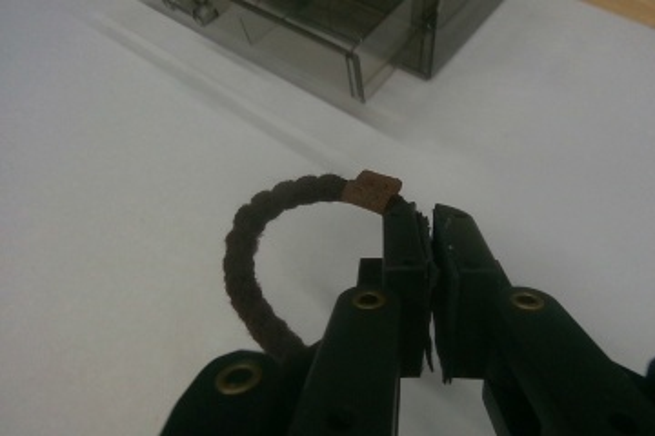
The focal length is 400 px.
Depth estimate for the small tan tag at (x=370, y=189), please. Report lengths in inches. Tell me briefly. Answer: Along the camera's viewing axis, the small tan tag at (x=370, y=189) is 3.9 inches out.
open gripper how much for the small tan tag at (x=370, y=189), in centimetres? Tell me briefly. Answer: Side to side, the width of the small tan tag at (x=370, y=189) is about 1.2 centimetres.
